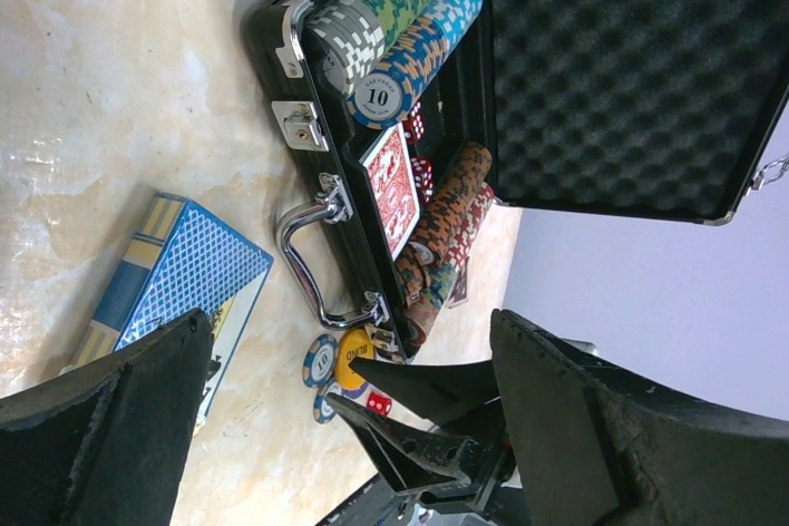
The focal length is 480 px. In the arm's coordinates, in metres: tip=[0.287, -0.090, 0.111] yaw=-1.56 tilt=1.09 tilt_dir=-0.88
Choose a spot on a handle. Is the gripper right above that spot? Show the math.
Handle: pixel (330, 208)
Spot straight below the gripper: (179, 275)
Offset right in the picture ≈ 0.094 m
Offset up in the picture ≈ 0.013 m
Picture right, in the arm's axes = (cos(yaw), sin(yaw)) = (cos(-1.56), sin(-1.56)) = (0.011, -1.000)
Picture up, in the arm's axes = (-sin(yaw), cos(yaw)) = (1.000, 0.011)
Move = offset right · picture right + offset up · picture up = 0.094 · (0.011, -1.000) + 0.013 · (1.000, 0.011) = (0.014, -0.094) m
New position = tip + move = (0.287, -0.090) + (0.014, -0.094) = (0.301, -0.184) m
Length of the move = √(0.014² + (-0.094)²) = 0.095 m
Lined up (within 0.02 m)? 0.095 ≥ 0.02, so no
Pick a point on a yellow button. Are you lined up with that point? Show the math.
Yellow button: pixel (357, 347)
Spot straight below the gripper: (179, 275)
Offset right in the picture ≈ 0.175 m
Offset up in the picture ≈ -0.112 m
Picture right, in the arm's axes = (cos(yaw), sin(yaw)) = (cos(-1.56), sin(-1.56)) = (0.011, -1.000)
Picture up, in the arm's axes = (-sin(yaw), cos(yaw)) = (1.000, 0.011)
Move = offset right · picture right + offset up · picture up = 0.175 · (0.011, -1.000) + (-0.112) · (1.000, 0.011) = (-0.110, -0.176) m
New position = tip + move = (0.287, -0.090) + (-0.110, -0.176) = (0.177, -0.266) m
Length of the move = √((-0.110)² + (-0.176)²) = 0.208 m
Lined up (within 0.02 m)? 0.208 ≥ 0.02, so no
